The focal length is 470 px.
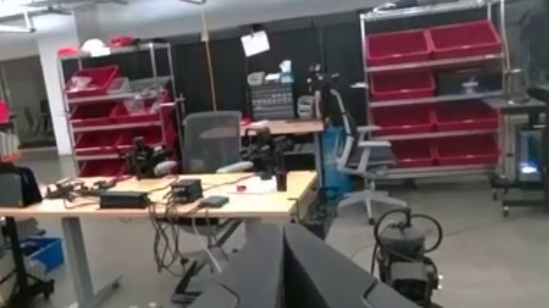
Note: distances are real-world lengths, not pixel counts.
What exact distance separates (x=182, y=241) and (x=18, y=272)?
43.89 inches

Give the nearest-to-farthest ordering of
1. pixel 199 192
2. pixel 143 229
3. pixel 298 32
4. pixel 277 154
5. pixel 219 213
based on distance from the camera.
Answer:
pixel 219 213 < pixel 199 192 < pixel 277 154 < pixel 143 229 < pixel 298 32

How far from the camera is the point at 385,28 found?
4886 millimetres

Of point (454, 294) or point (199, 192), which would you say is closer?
point (199, 192)

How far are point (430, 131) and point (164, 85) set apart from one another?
2.967 metres

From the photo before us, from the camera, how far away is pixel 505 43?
4.370m

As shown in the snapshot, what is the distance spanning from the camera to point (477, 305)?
8.642ft

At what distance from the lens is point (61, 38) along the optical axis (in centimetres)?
564.3

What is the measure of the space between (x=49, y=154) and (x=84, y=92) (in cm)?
98.3

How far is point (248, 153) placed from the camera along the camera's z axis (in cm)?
289.6

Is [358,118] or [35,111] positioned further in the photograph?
[35,111]

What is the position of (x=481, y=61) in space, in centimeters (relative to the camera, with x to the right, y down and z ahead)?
(190.9, -85.7, 447.3)

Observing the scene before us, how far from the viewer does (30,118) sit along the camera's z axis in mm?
5653

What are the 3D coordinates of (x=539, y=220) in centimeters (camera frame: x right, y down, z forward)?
(205.7, 52.6, 375.1)

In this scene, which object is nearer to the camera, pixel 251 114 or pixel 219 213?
pixel 219 213

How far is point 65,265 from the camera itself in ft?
11.262

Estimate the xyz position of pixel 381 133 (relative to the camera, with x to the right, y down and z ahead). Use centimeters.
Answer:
(104.7, -20.4, 473.4)

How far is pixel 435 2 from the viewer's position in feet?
15.720

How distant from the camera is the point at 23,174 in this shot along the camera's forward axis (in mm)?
2582

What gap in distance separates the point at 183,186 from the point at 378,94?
286.9 cm

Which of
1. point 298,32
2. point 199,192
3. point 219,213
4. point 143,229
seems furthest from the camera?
point 298,32

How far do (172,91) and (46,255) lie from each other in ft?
8.933

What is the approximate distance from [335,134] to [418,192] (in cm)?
100.2
